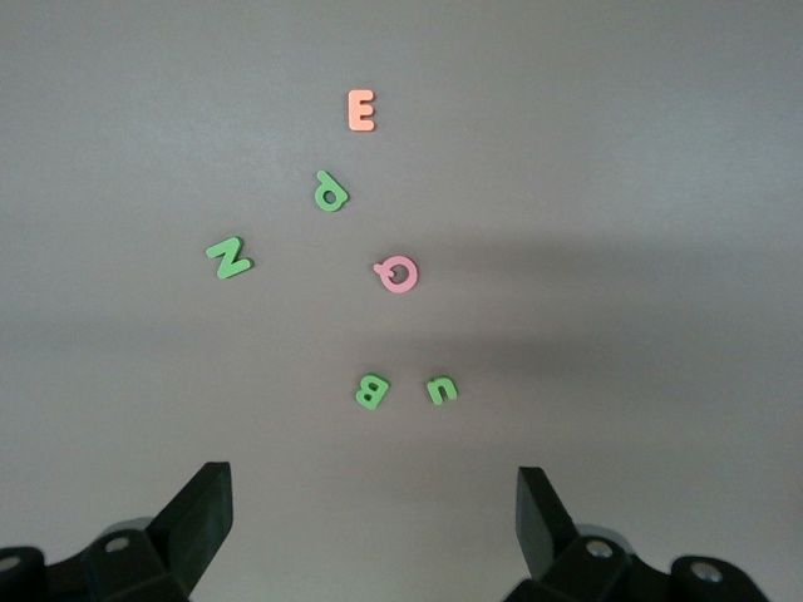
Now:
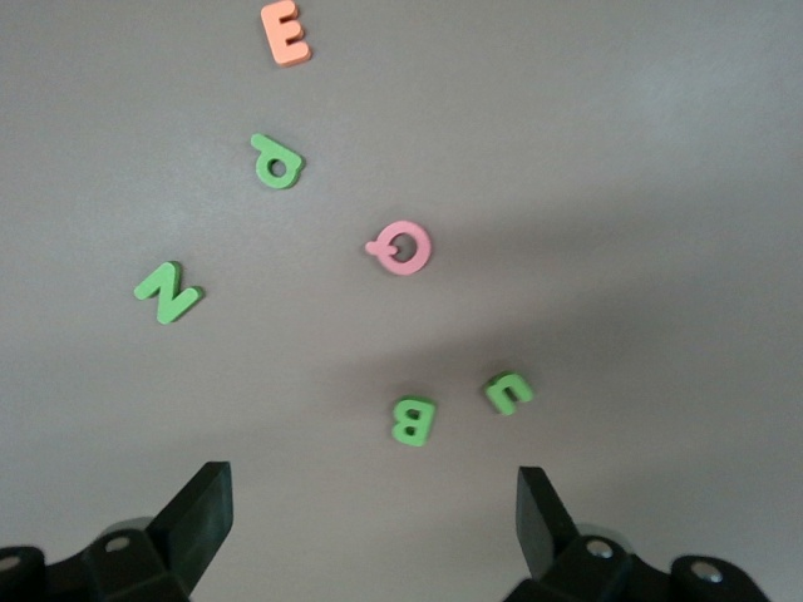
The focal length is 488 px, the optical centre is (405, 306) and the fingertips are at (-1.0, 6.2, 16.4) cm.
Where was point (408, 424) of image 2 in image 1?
[367, 392]
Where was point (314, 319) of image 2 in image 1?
[324, 304]
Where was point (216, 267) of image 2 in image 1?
[267, 250]
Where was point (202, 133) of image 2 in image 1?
[284, 160]
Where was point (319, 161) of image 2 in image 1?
[359, 199]
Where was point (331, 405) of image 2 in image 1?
[318, 366]
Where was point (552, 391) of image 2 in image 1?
[473, 396]
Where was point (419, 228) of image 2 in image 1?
[413, 264]
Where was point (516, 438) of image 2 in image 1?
[438, 421]
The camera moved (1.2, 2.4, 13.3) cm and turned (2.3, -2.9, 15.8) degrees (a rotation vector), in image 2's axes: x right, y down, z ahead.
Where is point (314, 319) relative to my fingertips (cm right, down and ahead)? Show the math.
In image 1: (324, 304)
Lens distortion: small
Without the rotation = (324, 304) rotated by (-2.3, 2.9, -15.8) degrees = (354, 342)
Disparity in x = 354 - 314 = 40 px
Pixels from centre = 354 - 405 = -51 px
Depth = (focal length * move right - pixels from centre * move ahead) / disparity = (488 * 1.2 - (-51) * 13.3) / 40 = (585.6 - (-678.3)) / 40 = 1263.9 / 40 = 31.6 cm
Right of the camera = (x - centre x) * depth / focal length = (314 - 405) * 31.6 / 488 = -5.9 cm
Down from the camera = (y - centre y) * depth / focal length = (319 - 306) * 31.6 / 488 = 0.8 cm
Offset = (right, down, depth) - fingertips = (-5.9, 0.8, 31.6) - (-1.0, 6.2, 16.4) = (-4.9, -5.4, 15.2) cm
Is that point where the fingertips would close? no
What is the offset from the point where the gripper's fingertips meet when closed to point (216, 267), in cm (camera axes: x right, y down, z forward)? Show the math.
In image 1: (267, 250)
Lens distortion: small
Without the rotation = (267, 250) rotated by (-2.3, 2.9, -15.8) degrees = (286, 306)
Disparity in x = 286 - 216 = 70 px
Pixels from centre = 286 - 405 = -119 px
Depth = (focal length * move right - pixels from centre * move ahead) / disparity = (488 * 1.2 - (-119) * 13.3) / 70 = (585.6 - (-1582.7)) / 70 = 2168.3 / 70 = 31.0 cm
Right of the camera = (x - centre x) * depth / focal length = (216 - 405) * 31.0 / 488 = -12.0 cm
Down from the camera = (y - centre y) * depth / focal length = (267 - 306) * 31.0 / 488 = -2.5 cm
Offset = (right, down, depth) - fingertips = (-12.0, -2.5, 31.0) - (-1.0, 6.2, 16.4) = (-11.0, -8.7, 14.6) cm
Is that point where the fingertips would close? no
